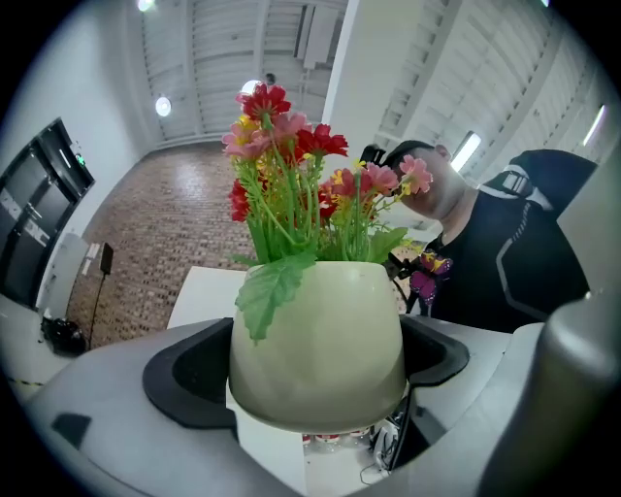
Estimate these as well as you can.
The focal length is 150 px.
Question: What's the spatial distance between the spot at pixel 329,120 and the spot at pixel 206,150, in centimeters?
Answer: Approx. 369.7 centimeters

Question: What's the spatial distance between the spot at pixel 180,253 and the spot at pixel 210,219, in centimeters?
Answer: Approx. 62.6 centimeters

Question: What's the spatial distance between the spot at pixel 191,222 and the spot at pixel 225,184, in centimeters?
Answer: Approx. 92.4 centimeters

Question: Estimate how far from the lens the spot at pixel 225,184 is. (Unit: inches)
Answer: Approx. 89.0 inches

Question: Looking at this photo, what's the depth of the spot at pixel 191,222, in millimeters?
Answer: Approx. 1766 millimeters

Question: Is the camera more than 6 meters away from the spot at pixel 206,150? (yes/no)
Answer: No

